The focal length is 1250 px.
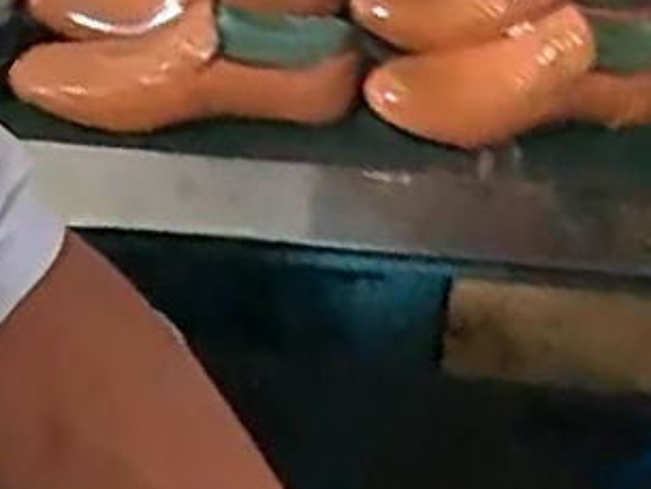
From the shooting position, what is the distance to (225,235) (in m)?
0.86

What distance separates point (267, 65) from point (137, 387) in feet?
1.78

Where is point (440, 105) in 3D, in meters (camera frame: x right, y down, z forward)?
(0.084, -0.101, 0.902)

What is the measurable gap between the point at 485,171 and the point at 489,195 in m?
0.02

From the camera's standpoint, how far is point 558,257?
0.87m

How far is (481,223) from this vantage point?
34.88 inches

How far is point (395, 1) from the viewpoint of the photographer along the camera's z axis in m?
0.97

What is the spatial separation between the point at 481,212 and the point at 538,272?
0.06 metres

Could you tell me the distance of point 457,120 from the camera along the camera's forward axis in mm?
906

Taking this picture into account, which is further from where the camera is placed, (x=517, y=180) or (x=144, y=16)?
(x=144, y=16)

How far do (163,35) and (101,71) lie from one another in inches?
2.08

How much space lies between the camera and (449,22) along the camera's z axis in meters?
0.95

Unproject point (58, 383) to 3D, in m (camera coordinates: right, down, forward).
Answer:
(-0.086, 0.045, 0.413)

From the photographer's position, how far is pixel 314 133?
0.92 m

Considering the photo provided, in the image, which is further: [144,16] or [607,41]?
[144,16]

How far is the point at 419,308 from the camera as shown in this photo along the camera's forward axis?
90.1 centimetres

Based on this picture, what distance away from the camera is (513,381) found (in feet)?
3.15

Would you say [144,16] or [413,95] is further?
[144,16]

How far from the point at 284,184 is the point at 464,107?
14.2 cm

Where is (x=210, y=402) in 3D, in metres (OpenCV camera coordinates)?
(-0.037, 0.051, 0.415)

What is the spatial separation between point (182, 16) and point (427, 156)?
0.21 meters
